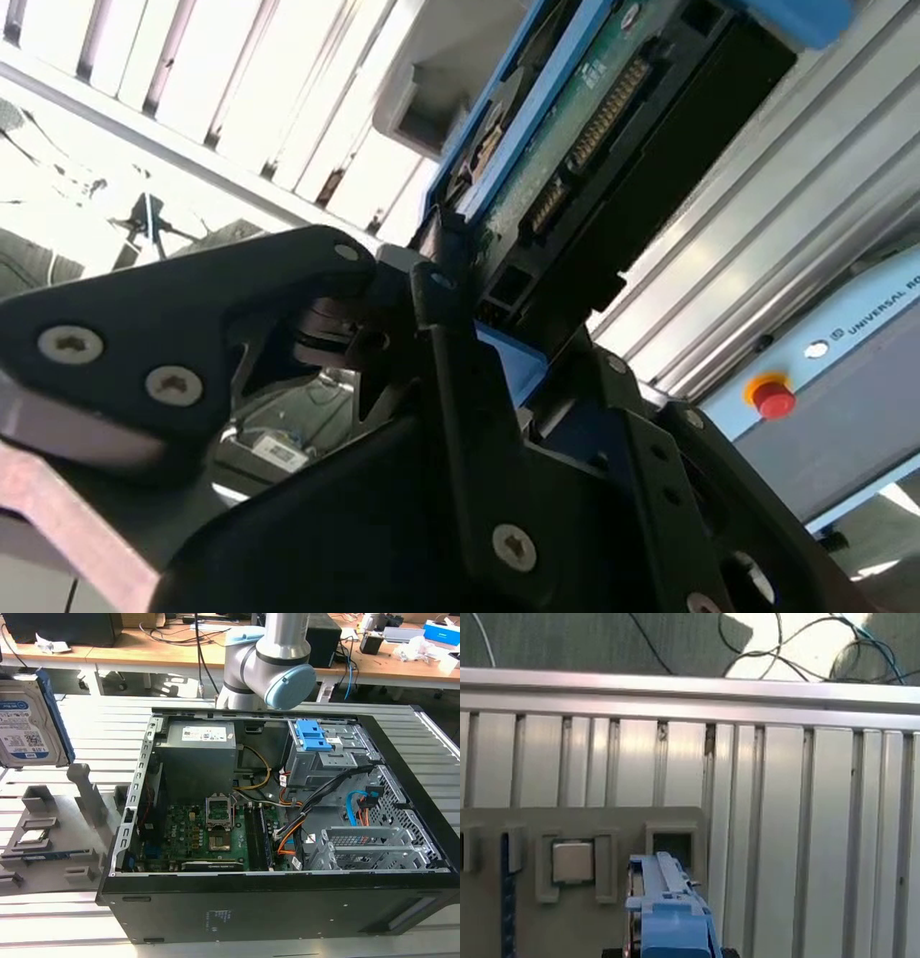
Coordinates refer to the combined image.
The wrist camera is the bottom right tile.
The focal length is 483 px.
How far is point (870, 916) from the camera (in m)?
0.39
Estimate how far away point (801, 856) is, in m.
0.39
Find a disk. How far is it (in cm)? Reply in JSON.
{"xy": [674, 937], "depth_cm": 12.5}
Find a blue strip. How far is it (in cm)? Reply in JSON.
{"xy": [507, 901], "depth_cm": 37.8}
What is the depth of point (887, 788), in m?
0.39
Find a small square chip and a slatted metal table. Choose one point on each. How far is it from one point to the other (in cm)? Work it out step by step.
Small square chip: pixel (570, 862), depth ≈ 38.1 cm
Slatted metal table: pixel (856, 853), depth ≈ 39.0 cm
Difference in the image plane ≈ 23.1 cm
Depth difference = 39.0 − 38.1 = 0.9 cm
Distance = √(difference in the image plane² + depth difference²) = √(23.1² + 0.9²) = 23.1 cm
